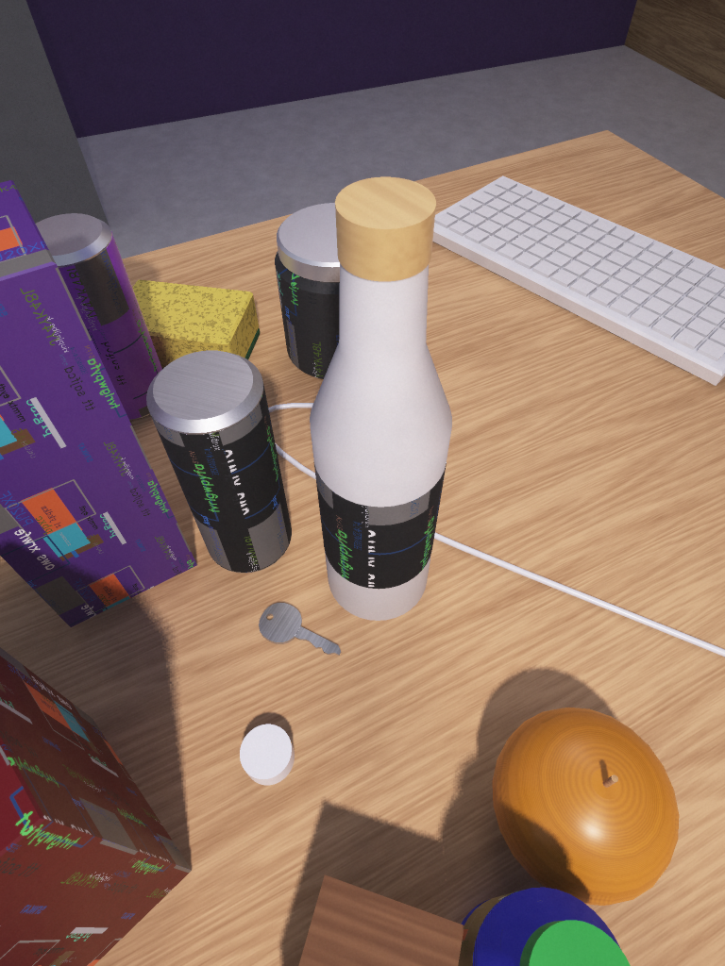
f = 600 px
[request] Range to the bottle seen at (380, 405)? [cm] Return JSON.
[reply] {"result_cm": 21.8}
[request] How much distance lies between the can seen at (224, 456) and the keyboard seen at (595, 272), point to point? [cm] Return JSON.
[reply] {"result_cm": 39.8}
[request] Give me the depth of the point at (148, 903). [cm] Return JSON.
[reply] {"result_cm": 25.4}
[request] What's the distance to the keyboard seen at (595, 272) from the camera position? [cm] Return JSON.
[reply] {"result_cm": 51.7}
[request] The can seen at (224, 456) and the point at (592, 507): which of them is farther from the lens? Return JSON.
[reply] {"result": "point at (592, 507)"}
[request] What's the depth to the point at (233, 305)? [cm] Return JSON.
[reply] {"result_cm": 45.6}
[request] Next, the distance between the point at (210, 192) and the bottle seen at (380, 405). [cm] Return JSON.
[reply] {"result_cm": 241.2}
